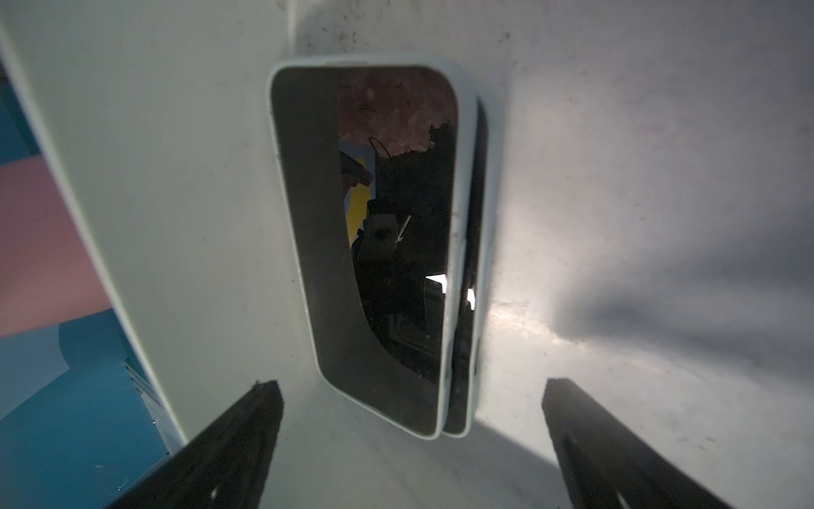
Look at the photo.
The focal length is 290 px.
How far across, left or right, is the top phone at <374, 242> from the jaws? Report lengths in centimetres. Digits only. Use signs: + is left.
+1.9
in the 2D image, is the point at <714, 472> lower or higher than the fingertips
lower
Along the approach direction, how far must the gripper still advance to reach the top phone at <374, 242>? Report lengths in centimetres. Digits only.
5.0
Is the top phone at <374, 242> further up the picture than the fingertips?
yes
